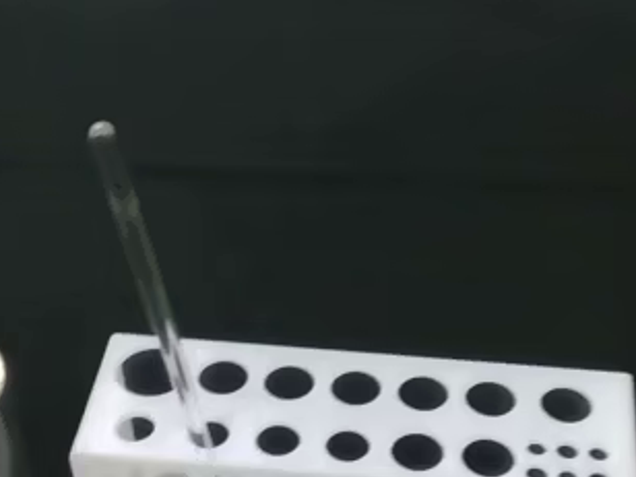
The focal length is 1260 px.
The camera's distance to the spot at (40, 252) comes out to 0.73 meters.
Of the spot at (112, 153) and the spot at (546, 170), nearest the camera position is the spot at (112, 153).
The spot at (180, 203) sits 0.77 meters from the camera.
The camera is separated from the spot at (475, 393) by 0.54 meters.
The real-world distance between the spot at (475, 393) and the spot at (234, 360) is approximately 0.11 meters.
